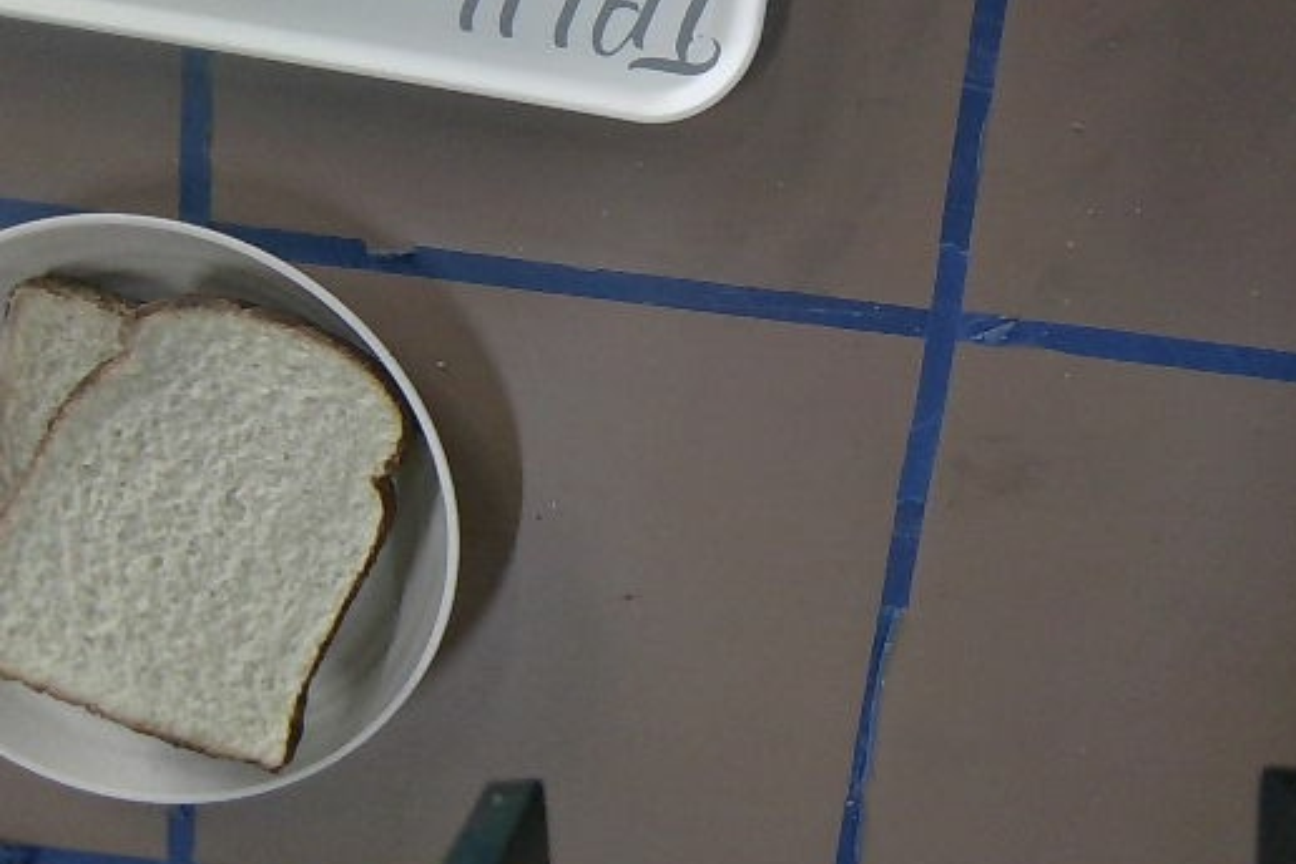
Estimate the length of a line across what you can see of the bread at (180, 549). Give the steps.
Real size ≈ 13.4 cm
Edge pixels: (110, 717), (279, 317)
Size in pixels = sqrt((279 - 110)^2 + (717 - 317)^2) = 434 px
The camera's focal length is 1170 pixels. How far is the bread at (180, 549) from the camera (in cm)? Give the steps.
Distance = focal length * real size / size in pixels = 1170 * 13.4 / 434 = 36.1 cm
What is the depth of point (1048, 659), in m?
0.414
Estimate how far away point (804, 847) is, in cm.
42.9
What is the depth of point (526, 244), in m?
0.379
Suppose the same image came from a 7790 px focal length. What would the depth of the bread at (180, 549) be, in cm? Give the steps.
Distance = focal length * real size / size in pixels = 7790 * 13.4 / 434 = 240.5 cm
